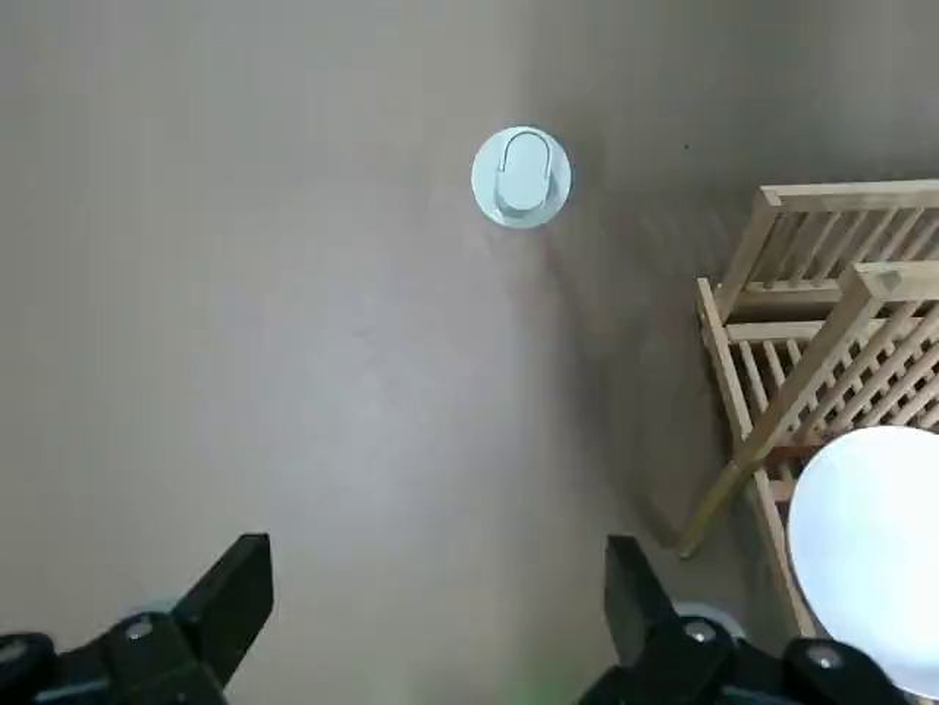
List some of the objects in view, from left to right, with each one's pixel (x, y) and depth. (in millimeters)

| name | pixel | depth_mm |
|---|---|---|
| wooden dish rack | [822, 323] | 545 |
| white plate | [863, 519] | 425 |

